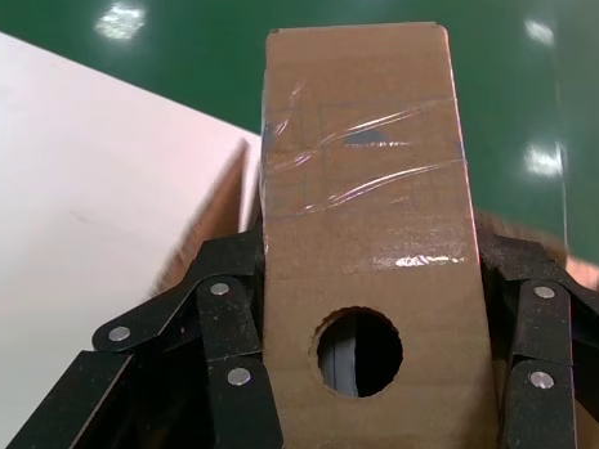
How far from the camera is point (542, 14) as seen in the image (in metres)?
2.166

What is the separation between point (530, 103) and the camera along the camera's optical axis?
1898 millimetres

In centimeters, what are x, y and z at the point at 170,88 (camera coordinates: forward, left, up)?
(168.4, 38.0, 40.7)

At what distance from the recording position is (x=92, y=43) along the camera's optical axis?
172.0 cm

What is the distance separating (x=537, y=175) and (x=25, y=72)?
1.517 meters

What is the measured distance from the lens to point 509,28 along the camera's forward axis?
2.086 meters

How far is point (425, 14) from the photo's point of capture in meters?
2.053

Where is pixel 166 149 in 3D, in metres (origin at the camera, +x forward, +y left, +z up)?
(0.665, 0.154, 0.088)

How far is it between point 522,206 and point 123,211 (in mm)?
1363

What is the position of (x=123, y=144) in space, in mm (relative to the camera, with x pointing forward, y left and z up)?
(655, 202, 92)

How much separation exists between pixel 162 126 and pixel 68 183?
0.423 feet

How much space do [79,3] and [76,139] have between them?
1.376 metres

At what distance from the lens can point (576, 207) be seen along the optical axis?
1692 mm

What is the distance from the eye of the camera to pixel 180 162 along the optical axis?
25.92 inches

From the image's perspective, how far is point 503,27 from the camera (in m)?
2.086

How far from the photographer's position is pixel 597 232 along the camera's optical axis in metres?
1.658
